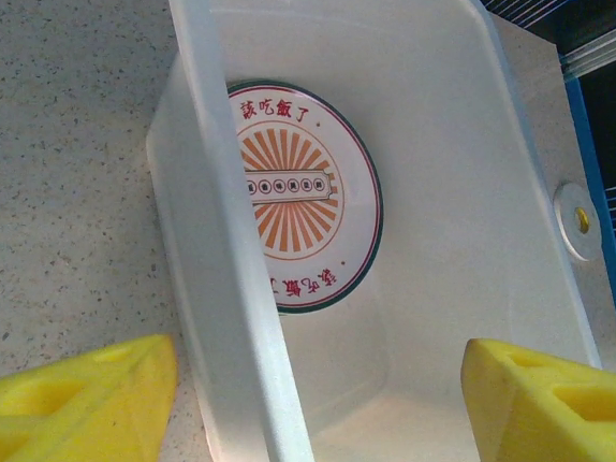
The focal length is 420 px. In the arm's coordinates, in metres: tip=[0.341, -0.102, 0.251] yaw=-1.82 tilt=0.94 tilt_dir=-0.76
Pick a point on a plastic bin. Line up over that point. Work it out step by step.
Plastic bin: at (372, 30)
Going straight down, the gripper lands at: (125, 345)
Error right in the picture ≈ 0.112 m
Error up in the picture ≈ 0.216 m
Picture right, in the arm's axes = (cos(yaw), sin(yaw)) = (cos(-1.82), sin(-1.82)) = (-0.247, -0.969)
Picture up, in the arm's axes = (-sin(yaw), cos(yaw)) = (0.969, -0.247)
Move = error right × picture right + error up × picture up = 0.112 × (-0.247, -0.969) + 0.216 × (0.969, -0.247) = (0.182, -0.162) m
Goal = tip + move = (0.341, -0.102) + (0.182, -0.162) = (0.523, -0.264) m
Length of the move = √(0.182² + (-0.162)²) = 0.244 m
Lined up to begin with (within 0.02 m)? 0.244 ≥ 0.02, so no
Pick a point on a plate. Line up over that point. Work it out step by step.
Plate: at (310, 174)
Going straight down, the gripper lands at: (125, 345)
Error right in the picture ≈ 0.117 m
Error up in the picture ≈ 0.136 m
Picture right, in the arm's axes = (cos(yaw), sin(yaw)) = (cos(-1.82), sin(-1.82)) = (-0.247, -0.969)
Picture up, in the arm's axes = (-sin(yaw), cos(yaw)) = (0.969, -0.247)
Move = error right × picture right + error up × picture up = 0.117 × (-0.247, -0.969) + 0.136 × (0.969, -0.247) = (0.103, -0.147) m
Goal = tip + move = (0.341, -0.102) + (0.103, -0.147) = (0.444, -0.249) m
Length of the move = √(0.103² + (-0.147)²) = 0.179 m
Lined up to begin with (within 0.02 m)? 0.179 ≥ 0.02, so no
